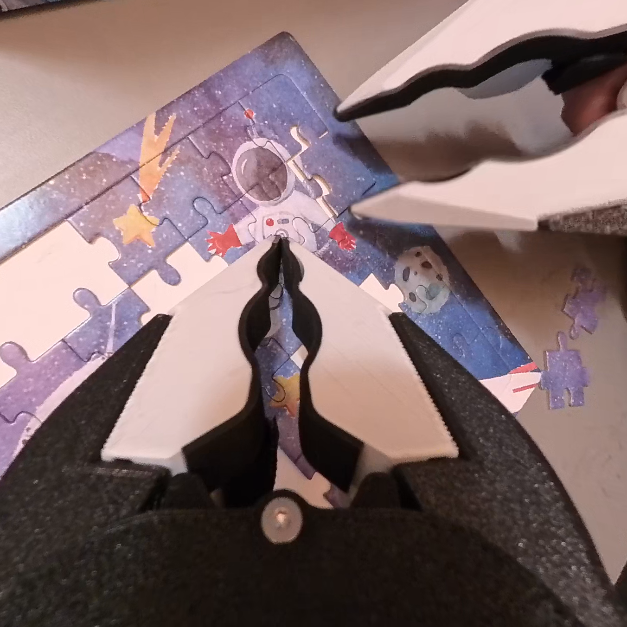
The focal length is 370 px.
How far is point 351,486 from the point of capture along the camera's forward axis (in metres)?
0.077

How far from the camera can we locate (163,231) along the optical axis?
135 millimetres

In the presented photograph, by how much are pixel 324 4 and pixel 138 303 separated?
0.528ft

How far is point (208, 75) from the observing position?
142mm

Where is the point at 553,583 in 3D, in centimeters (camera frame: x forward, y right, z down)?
(5.5, 3.1, 3.5)

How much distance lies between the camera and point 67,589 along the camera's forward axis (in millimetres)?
47

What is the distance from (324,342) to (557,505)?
49mm

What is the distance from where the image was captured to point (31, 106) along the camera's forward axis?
0.117 meters

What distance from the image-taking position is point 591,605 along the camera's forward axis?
5.4cm

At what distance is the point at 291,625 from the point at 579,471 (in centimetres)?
23.6

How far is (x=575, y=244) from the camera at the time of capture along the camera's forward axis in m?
0.229

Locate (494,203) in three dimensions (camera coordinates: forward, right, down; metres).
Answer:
(0.122, 0.058, -0.037)

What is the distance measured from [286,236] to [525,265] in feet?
0.457

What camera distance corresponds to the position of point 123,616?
0.045 m

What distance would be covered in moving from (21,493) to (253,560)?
0.127ft

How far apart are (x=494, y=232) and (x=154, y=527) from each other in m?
0.205

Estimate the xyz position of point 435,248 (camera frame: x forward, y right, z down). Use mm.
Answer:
(187, 60, -34)

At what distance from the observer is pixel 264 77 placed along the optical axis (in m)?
0.151
